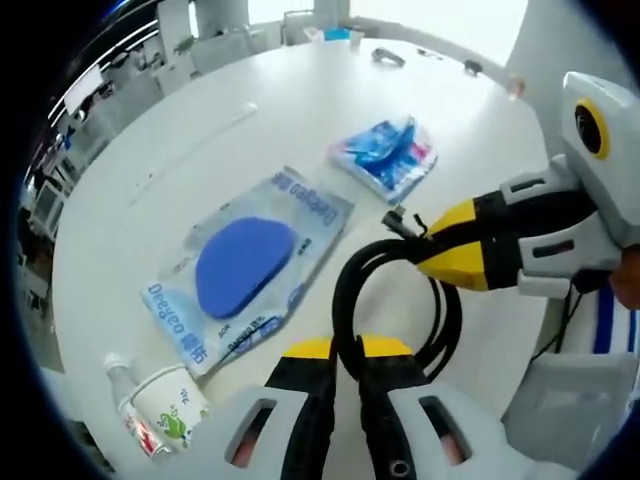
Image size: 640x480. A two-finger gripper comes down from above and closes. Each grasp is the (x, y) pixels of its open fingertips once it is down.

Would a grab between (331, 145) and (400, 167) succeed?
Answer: Yes

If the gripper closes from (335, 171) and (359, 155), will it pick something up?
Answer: Yes

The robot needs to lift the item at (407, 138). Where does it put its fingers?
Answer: [[375, 147], [405, 161]]

